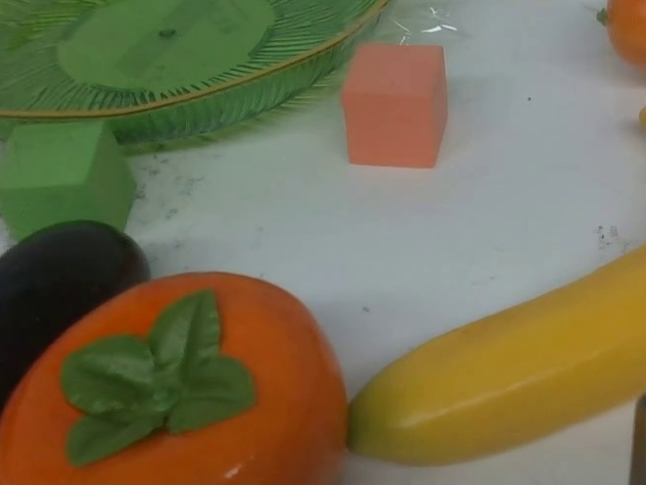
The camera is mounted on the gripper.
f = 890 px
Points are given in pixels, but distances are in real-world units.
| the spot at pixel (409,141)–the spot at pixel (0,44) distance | 22.5 cm |
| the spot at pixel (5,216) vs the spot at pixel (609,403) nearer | The spot at pixel (609,403) |
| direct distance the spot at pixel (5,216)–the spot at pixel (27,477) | 14.9 cm |
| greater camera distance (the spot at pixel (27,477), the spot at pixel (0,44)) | The spot at pixel (0,44) |
